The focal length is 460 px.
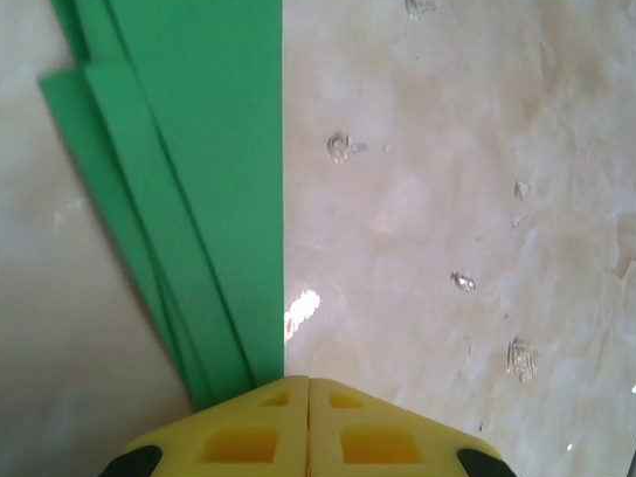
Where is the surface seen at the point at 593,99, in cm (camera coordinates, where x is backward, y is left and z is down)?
(-20.3, -12.1, -6.1)

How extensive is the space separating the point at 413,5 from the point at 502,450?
13.7 centimetres

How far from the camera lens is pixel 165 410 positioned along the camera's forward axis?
81mm

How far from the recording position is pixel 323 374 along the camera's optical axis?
10.3 centimetres

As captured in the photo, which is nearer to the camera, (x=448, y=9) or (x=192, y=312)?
(x=192, y=312)

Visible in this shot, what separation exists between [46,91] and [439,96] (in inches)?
4.01

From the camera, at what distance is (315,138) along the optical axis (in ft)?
0.342

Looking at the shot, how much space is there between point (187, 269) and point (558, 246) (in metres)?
0.148

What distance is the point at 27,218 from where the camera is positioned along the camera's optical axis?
69 millimetres

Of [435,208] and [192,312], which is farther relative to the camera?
[435,208]

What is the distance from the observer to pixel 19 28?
6.9 centimetres

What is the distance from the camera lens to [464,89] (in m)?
0.142

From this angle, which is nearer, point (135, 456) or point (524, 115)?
point (135, 456)

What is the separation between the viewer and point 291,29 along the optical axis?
3.99 inches

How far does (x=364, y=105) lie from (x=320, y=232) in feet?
0.115

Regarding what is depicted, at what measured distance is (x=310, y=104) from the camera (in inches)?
4.09

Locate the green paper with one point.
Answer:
(204, 124)

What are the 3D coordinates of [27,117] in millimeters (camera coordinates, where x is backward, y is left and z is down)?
(-69, 45, -19)
